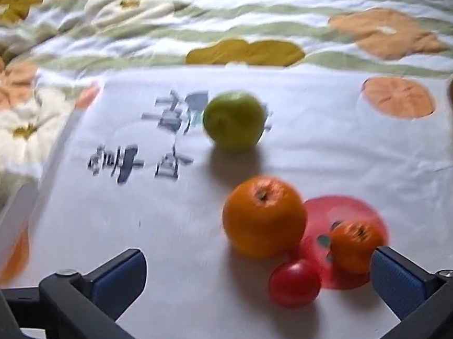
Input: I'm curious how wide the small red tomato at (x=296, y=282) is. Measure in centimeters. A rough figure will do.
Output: About 3 cm, judging by the image.
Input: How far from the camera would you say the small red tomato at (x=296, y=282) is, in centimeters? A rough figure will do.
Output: About 23 cm from the camera.
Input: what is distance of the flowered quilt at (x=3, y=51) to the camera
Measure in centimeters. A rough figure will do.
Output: Looks like 84 cm.
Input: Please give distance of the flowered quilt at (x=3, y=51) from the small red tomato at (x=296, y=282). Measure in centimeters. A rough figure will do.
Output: Close to 101 cm.
